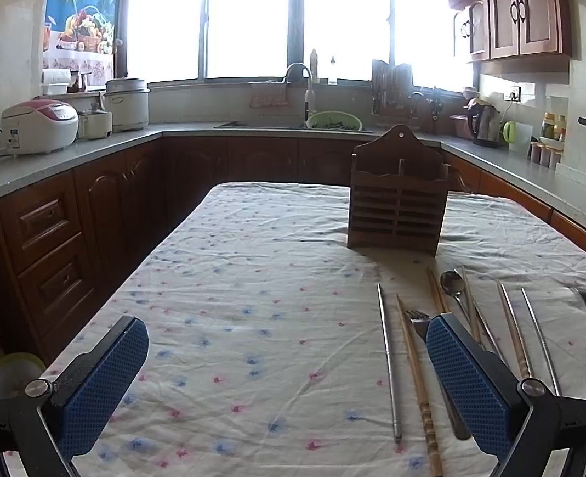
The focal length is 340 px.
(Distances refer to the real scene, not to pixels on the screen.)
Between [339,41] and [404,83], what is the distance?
58.0cm

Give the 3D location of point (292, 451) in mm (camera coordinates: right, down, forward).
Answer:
(0, 146, 199)

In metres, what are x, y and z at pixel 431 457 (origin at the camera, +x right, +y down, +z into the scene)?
(0.097, 0.154, 0.185)

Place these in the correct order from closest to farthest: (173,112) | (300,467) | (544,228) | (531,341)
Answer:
(300,467), (531,341), (544,228), (173,112)

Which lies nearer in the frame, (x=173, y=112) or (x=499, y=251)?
(x=499, y=251)

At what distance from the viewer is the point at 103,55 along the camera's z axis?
73.37 inches

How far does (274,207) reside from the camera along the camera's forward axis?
0.67 m

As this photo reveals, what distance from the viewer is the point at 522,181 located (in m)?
0.82

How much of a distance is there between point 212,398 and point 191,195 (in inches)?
62.11

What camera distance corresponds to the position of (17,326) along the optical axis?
2.483 ft

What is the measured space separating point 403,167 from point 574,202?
0.58 metres

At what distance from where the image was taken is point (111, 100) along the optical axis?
5.044ft

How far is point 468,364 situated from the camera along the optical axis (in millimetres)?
80

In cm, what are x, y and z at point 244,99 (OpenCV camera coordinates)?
(-30.7, -88.5, 202.4)

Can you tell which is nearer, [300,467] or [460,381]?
[460,381]

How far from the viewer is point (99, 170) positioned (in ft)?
3.68

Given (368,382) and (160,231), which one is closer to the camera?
(368,382)

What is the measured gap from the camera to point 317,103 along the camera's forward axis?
77.63 inches

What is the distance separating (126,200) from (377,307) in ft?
4.27

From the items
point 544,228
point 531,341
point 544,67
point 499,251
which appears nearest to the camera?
point 531,341

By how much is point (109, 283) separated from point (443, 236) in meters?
1.24

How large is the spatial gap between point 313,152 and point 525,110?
4.040ft

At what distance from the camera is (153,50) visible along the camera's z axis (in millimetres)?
2088
